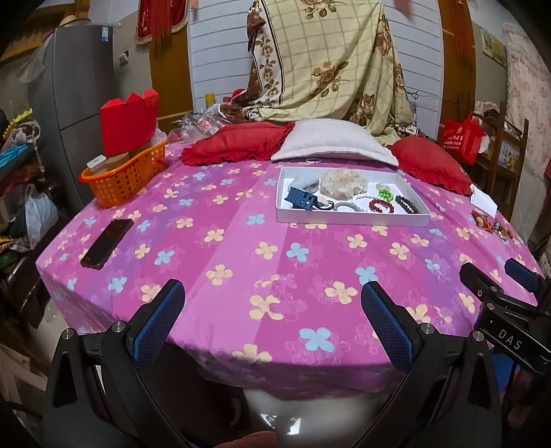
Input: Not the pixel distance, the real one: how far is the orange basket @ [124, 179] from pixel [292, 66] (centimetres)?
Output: 105.0 centimetres.
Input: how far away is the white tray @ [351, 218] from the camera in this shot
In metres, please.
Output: 0.383 metres.
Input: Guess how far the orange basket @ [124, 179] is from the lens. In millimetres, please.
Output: 470 millimetres.
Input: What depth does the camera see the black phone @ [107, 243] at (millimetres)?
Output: 358 millimetres.
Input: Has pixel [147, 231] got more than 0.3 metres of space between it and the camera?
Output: Yes.
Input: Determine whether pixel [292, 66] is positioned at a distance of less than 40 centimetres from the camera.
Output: No.
